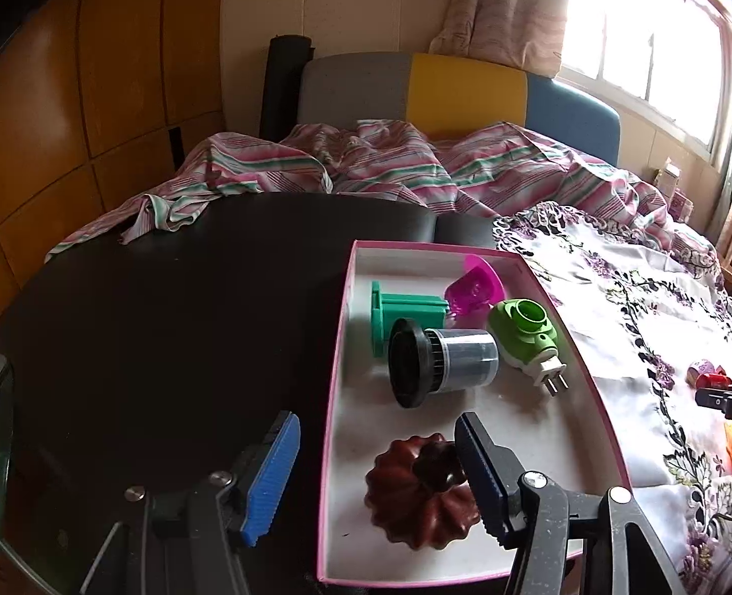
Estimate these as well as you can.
| distance camera to the brown fluted mould at (419,498) | 5 inches |
| farthest of the sofa at (455,98) and the dark round table at (151,346) | the sofa |
| extra depth of the striped blanket at (379,169) over the magenta cup at (472,290) | 15 inches |
| the pink-rimmed white tray at (581,366) range from camera | 8 inches |
| pixel (368,569) observed depth | 5 inches |
